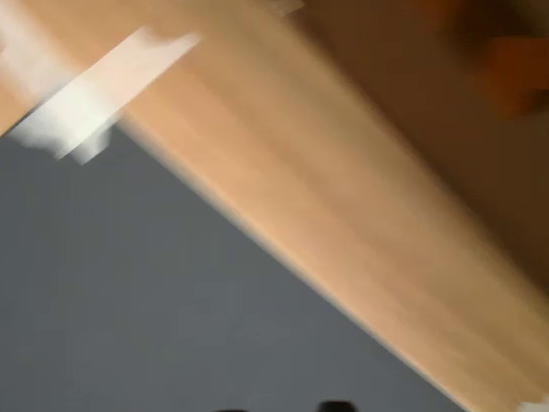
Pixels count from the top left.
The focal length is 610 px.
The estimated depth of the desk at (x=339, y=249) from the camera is 15.8 inches.
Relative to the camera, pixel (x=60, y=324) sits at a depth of 12.5 inches.
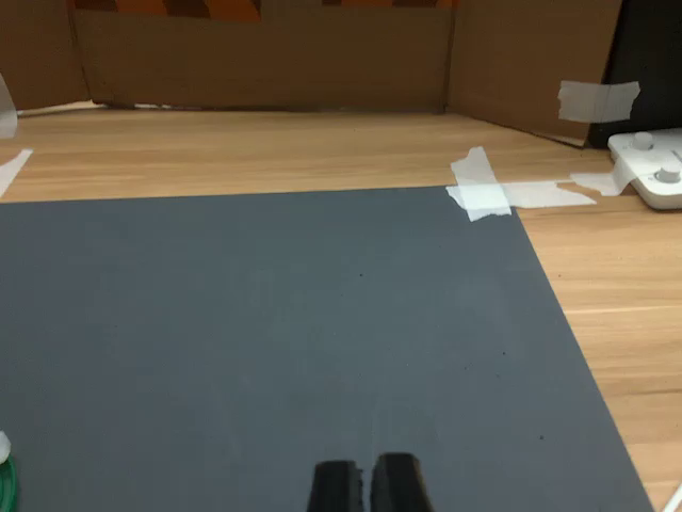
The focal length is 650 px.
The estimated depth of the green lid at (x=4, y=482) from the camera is 11.2 inches.
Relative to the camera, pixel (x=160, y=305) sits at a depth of 14.9 inches.
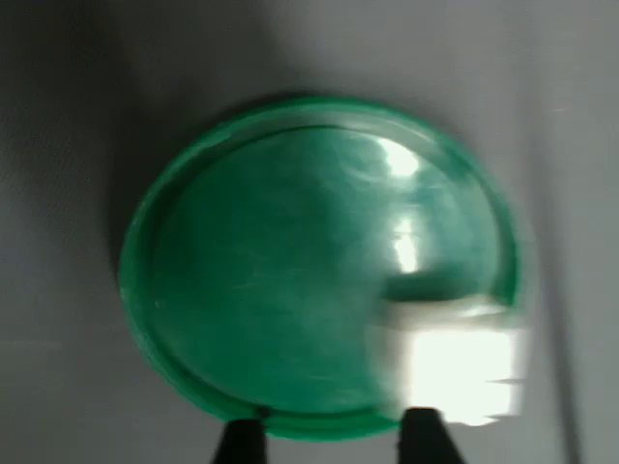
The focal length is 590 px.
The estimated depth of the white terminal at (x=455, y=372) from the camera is 5.5 inches.
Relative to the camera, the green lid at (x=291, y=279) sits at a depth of 5.2 inches.
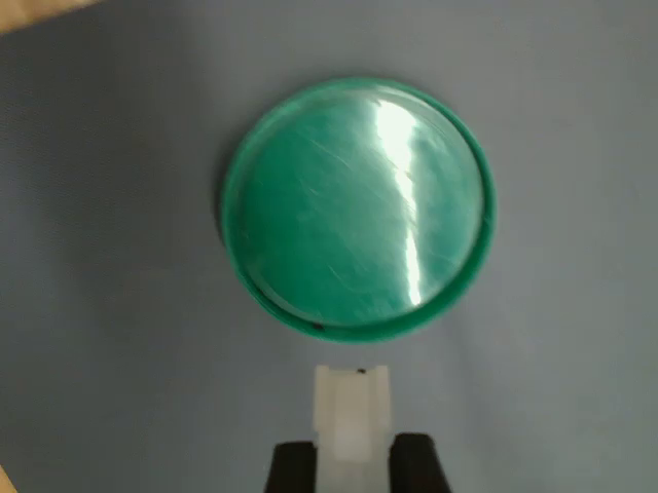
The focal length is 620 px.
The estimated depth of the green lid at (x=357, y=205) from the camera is 7.8 inches.
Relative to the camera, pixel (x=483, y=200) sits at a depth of 8.0 inches.
